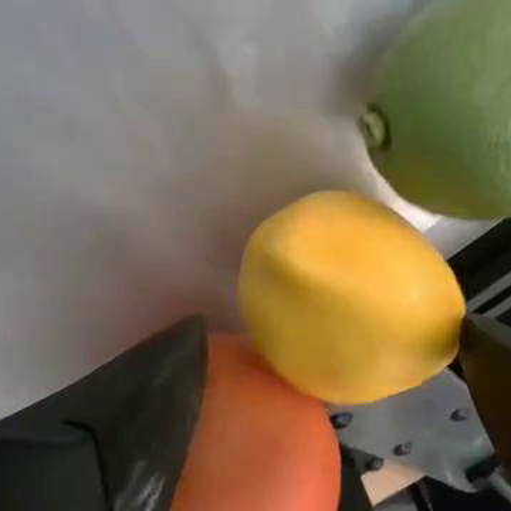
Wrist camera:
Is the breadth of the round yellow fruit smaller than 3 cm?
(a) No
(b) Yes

(a)

